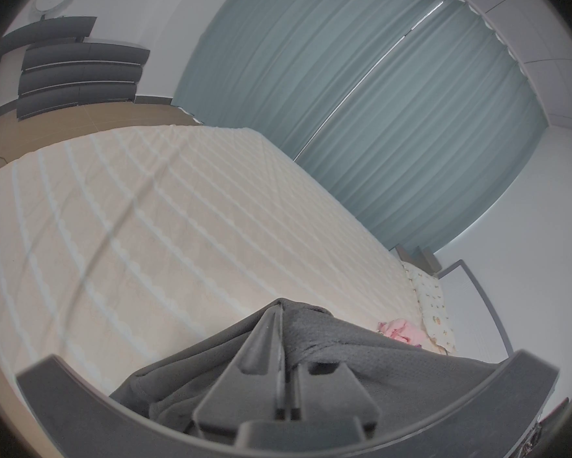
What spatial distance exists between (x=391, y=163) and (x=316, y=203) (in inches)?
34.93

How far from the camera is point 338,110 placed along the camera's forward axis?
112.8 centimetres

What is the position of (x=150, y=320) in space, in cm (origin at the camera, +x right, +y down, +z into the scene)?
(-19.3, 13.2, 18.3)

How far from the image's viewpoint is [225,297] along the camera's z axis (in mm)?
284

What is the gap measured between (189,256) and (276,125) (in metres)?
1.42

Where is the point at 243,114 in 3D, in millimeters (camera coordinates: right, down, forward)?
(-405, -1069, 1366)

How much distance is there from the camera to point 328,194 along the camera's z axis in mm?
1119

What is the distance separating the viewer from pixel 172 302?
22.1 cm

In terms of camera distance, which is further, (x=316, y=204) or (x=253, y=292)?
(x=316, y=204)

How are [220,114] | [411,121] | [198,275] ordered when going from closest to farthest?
[198,275]
[411,121]
[220,114]

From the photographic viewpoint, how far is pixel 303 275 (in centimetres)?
45.1

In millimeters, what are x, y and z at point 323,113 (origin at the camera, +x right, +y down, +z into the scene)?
(303, -934, 1177)

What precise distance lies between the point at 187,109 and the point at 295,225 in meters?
1.99

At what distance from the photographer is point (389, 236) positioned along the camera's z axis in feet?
5.02

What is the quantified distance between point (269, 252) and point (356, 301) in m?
0.35

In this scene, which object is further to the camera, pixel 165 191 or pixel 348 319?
pixel 348 319

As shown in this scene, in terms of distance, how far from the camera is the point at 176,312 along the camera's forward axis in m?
0.22

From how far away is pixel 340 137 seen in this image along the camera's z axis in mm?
1235

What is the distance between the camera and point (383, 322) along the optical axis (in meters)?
0.52

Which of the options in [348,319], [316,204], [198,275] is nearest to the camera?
[198,275]

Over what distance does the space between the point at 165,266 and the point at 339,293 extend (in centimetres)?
46.4

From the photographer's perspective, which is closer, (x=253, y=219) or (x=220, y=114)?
(x=253, y=219)

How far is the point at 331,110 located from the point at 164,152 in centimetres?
126.6
